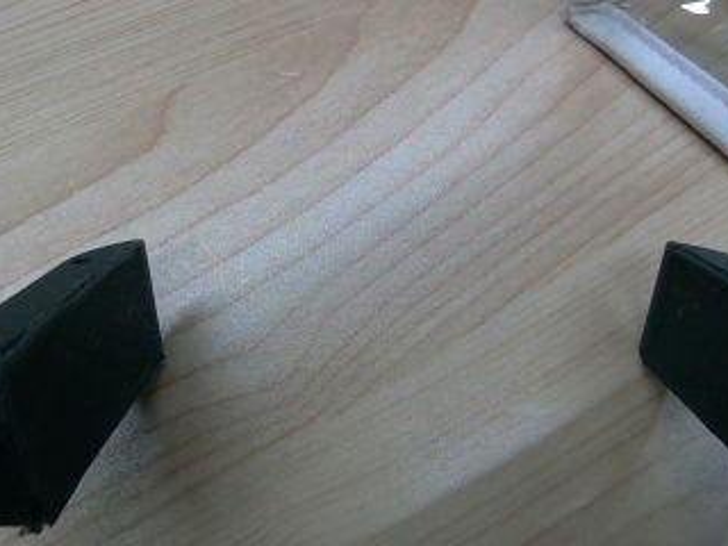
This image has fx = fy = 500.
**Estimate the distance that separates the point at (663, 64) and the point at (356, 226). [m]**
0.083

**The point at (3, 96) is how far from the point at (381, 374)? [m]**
0.110

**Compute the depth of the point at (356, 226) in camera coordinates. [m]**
0.105

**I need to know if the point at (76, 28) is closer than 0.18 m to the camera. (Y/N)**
Y

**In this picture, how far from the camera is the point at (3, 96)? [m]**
0.116

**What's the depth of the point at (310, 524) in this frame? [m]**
0.083

